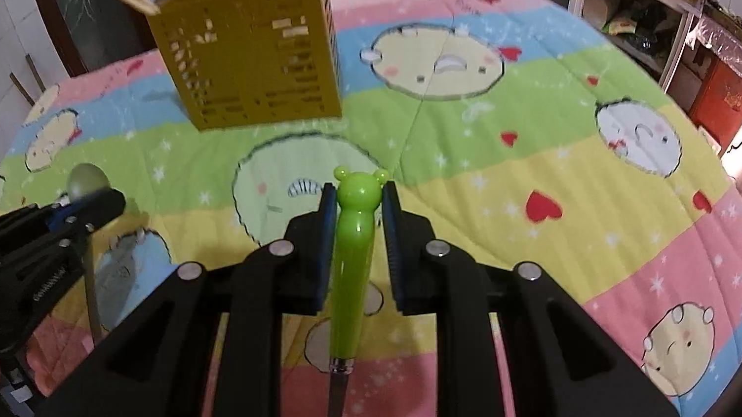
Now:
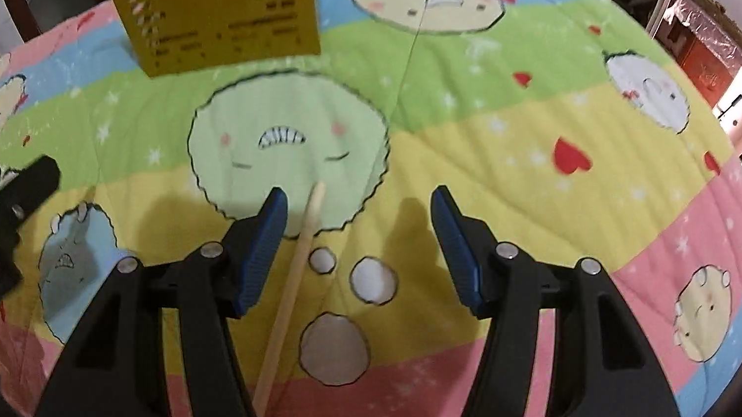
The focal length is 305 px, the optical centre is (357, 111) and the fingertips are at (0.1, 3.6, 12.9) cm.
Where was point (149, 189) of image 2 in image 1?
[200, 222]
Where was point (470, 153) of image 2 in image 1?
[454, 205]
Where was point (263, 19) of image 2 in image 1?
[293, 90]
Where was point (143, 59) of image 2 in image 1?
[192, 114]
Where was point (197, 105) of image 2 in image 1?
[239, 158]
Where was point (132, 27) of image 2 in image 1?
[182, 87]
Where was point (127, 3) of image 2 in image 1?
[177, 69]
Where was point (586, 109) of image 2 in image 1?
[567, 162]
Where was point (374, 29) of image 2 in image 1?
[386, 95]
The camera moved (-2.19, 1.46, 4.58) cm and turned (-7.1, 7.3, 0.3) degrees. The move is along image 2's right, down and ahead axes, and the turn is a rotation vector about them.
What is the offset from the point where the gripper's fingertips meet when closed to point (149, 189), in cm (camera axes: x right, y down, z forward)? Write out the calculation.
Same point in image 1: (200, 222)
Lens distortion: too large to triangulate
Estimated depth: about 14.1 cm
Right of the camera: about -11.9 cm
Down from the camera: about 4.5 cm
Offset = (right, down, depth) - fingertips = (-11.9, 4.5, 14.1) - (0.1, 3.6, 12.9) = (-12.0, 0.9, 1.2) cm
If I closed now, would that point be between the fingertips? no
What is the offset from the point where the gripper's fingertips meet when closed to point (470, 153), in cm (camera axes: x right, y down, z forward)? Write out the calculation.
Same point in image 1: (454, 205)
Lens distortion: small
Corrected for the turn = (454, 205) rotated by (7.1, -7.3, -0.3) degrees = (411, 162)
Parallax in x = 411 - 470 = -59 px
Pixels from centre = 411 - 357 = 54 px
Depth = (focal length * move right - pixels from centre * move ahead) / parallax = (305 * (-2.19) - 54 * 4.58) / (-59) = (-667.95 - 247.32) / (-59) = -915.27 / (-59) = 15.5 cm
Right of the camera: about 6.1 cm
Down from the camera: about 2.3 cm
Offset = (right, down, depth) - fingertips = (6.1, 2.3, 15.5) - (0.1, 3.6, 12.9) = (6.0, -1.3, 2.6) cm
If I closed now, would that point be between the fingertips? no
